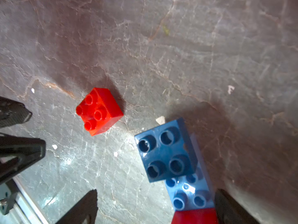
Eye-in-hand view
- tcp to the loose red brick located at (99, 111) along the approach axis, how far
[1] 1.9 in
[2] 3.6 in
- 1
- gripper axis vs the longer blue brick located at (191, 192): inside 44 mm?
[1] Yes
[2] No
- 1
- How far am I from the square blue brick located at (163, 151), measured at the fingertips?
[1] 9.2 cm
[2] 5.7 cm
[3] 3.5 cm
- 3
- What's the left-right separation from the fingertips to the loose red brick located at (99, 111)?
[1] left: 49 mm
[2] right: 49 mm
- 1
